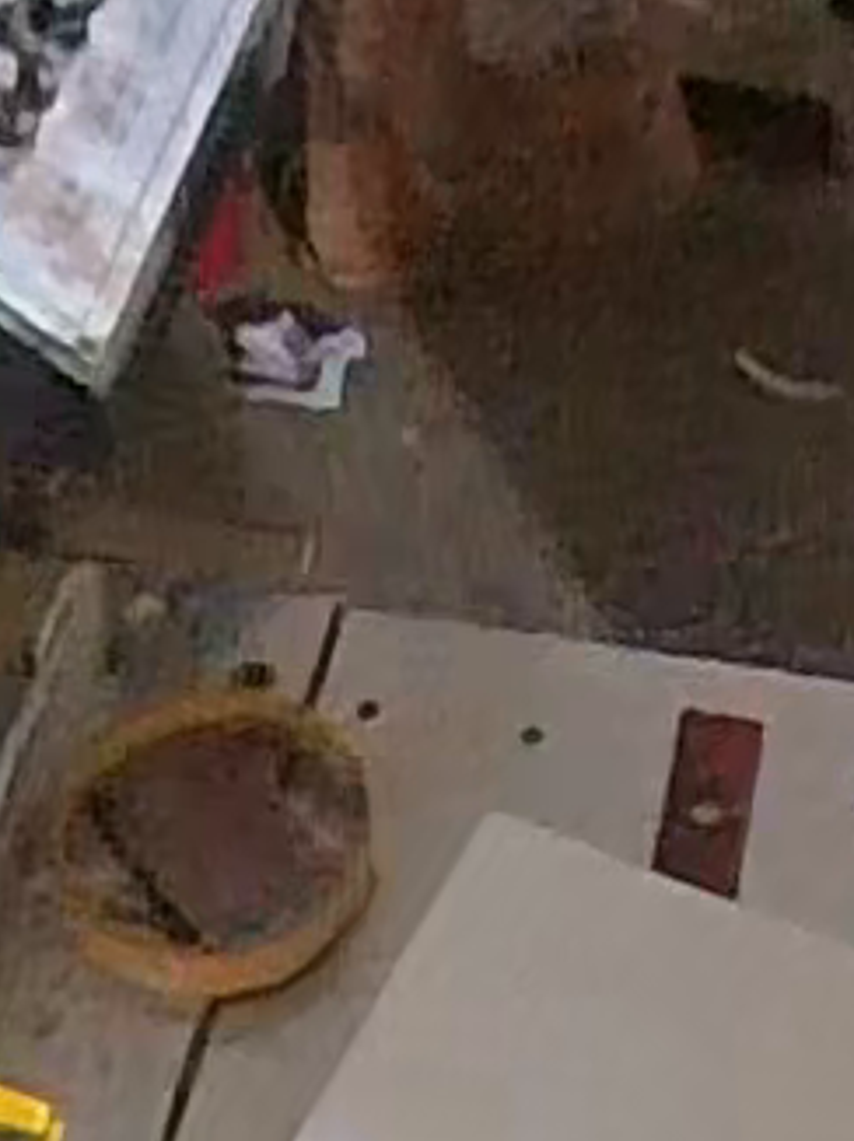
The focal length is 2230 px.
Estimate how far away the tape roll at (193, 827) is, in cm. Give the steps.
Edge pixels: (49, 845), (373, 845)
Real size ≈ 10.7 cm
Size in pixels = 373 − 49 = 324 px
Depth = focal length × real size / size in pixels = 2230 × 10.7 / 324 = 73.6 cm
